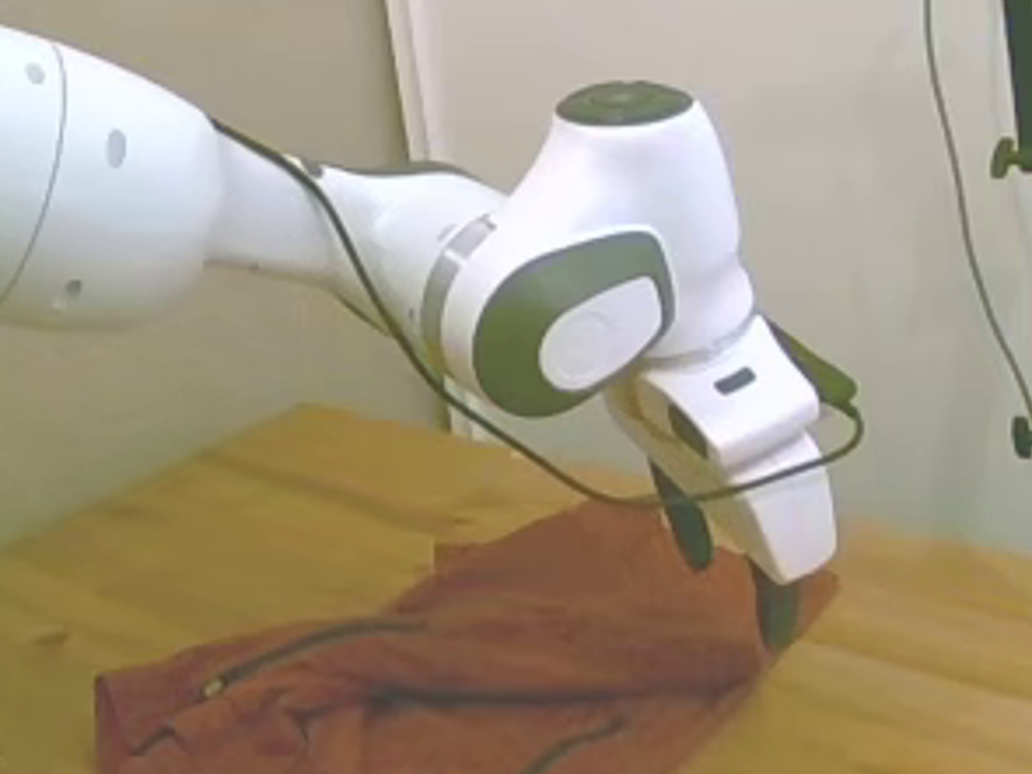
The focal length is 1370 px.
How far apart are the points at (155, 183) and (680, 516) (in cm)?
46.7
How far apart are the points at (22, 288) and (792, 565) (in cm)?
41.1
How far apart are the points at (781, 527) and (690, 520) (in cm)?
16.8
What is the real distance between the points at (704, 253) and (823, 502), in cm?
14.3
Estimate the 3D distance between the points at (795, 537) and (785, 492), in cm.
2.7
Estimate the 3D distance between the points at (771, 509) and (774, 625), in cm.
13.1
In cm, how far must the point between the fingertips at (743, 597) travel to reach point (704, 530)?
4.7
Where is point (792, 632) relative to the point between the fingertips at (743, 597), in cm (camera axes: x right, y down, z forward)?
2.1, 0.9, -4.4
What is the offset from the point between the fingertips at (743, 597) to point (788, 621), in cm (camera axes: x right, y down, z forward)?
1.8, 0.1, -5.1
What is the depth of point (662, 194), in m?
0.657
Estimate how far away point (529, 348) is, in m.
0.624
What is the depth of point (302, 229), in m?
0.675
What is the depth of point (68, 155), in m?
0.481
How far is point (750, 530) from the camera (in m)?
0.721
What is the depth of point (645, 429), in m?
0.818
